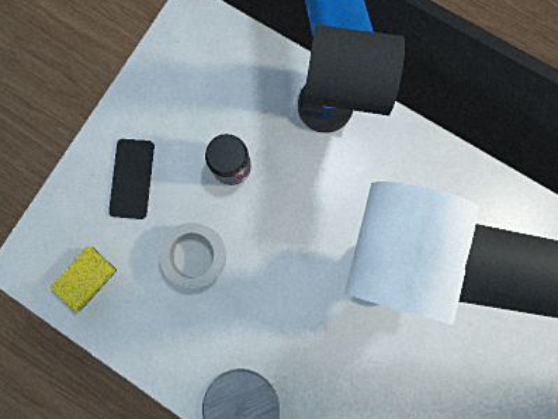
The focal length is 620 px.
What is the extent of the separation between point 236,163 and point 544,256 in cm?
57.0

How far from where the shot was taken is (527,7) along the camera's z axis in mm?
2082

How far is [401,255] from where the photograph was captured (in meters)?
0.428

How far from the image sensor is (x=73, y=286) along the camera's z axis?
1.049 m

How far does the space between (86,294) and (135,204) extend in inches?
6.93

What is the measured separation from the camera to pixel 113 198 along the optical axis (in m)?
1.086

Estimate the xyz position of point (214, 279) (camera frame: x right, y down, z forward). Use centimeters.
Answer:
(-11.0, 11.5, 103.7)

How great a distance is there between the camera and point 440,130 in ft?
3.636

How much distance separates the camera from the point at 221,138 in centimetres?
97.3

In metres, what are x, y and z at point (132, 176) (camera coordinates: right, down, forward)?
(-0.264, -0.060, 1.090)

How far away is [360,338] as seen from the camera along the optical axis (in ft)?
3.535

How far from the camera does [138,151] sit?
109.4cm

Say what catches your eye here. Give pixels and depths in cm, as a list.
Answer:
- jar [228,159]: 97.0 cm
- sponge [83,279]: 105.0 cm
- phone [131,179]: 108.9 cm
